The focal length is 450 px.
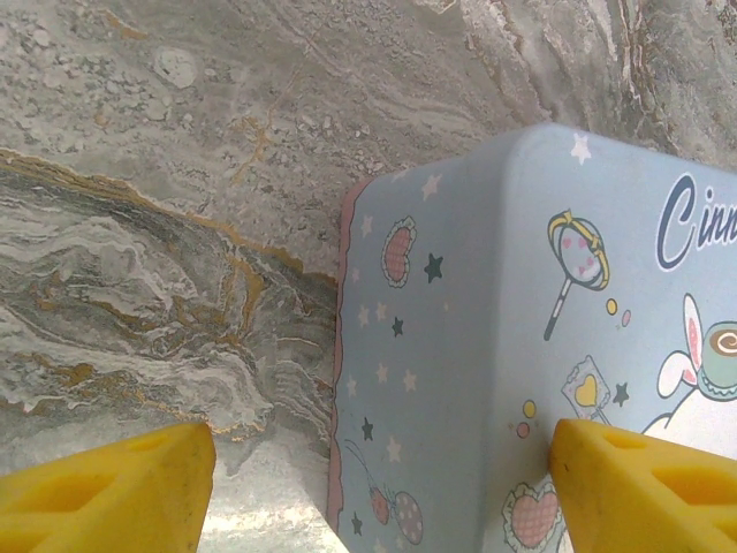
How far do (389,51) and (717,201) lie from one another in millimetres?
107

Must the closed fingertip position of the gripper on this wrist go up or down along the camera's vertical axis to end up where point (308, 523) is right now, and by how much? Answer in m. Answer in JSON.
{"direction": "down", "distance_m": 0.047}

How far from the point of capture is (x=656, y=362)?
0.357 ft

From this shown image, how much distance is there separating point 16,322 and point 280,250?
0.068 metres

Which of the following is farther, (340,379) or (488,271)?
(340,379)

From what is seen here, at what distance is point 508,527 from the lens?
90 mm

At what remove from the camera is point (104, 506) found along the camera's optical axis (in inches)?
2.40

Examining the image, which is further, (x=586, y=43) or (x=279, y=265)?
(x=586, y=43)

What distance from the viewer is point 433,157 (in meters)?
0.163

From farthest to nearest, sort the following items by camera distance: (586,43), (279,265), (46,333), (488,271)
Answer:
(586,43) → (279,265) → (46,333) → (488,271)

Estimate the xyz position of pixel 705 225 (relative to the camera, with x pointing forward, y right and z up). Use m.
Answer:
(0.115, 0.085, 0.013)

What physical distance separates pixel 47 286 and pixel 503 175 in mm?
110

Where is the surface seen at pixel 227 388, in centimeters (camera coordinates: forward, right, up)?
(13.3, -4.3, -3.3)

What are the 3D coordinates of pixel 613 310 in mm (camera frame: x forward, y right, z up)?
(100, 53, -7)

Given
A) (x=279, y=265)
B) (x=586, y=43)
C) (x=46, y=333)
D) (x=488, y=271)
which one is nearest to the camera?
(x=488, y=271)

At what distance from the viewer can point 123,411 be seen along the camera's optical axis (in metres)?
0.120

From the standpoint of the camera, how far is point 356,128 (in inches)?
5.80

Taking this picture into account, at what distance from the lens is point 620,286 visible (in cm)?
10.0

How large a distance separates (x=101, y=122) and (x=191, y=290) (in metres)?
0.048

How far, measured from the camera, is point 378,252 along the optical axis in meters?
0.126

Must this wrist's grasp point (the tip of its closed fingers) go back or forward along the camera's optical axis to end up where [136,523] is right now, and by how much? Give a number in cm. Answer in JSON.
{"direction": "back", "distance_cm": 2.7}

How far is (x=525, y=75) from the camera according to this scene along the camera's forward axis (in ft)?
0.598

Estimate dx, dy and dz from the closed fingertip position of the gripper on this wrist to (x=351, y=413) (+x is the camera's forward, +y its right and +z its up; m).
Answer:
(0.045, -0.008, -0.006)

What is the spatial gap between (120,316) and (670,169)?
0.469ft

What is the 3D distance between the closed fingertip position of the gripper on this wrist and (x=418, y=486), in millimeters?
22

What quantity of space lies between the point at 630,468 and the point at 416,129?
4.87 inches

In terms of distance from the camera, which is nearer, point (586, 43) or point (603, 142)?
point (603, 142)
